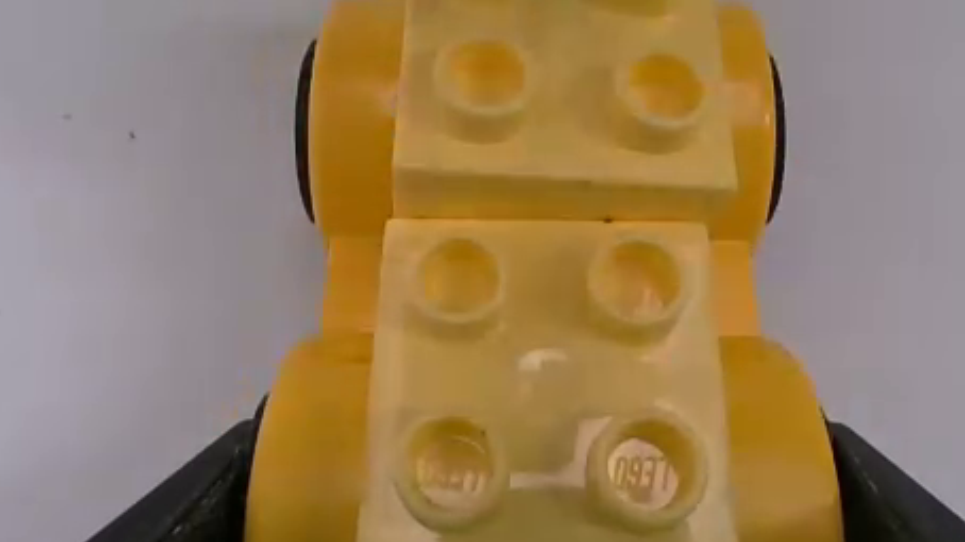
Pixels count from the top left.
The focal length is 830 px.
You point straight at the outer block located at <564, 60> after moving 0.3 centimetres to the right and 4.6 centimetres up.
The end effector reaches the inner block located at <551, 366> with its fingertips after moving 0.2 centimetres to the right, 2.4 centimetres up and 1.1 centimetres back.
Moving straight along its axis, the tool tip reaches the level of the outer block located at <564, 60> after 1.1 centimetres.
